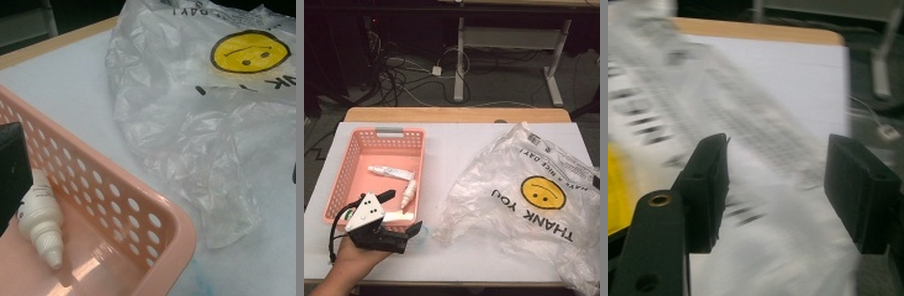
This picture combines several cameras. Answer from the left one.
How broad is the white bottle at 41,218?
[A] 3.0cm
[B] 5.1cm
A
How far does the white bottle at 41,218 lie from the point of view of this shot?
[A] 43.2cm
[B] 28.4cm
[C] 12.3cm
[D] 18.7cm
D
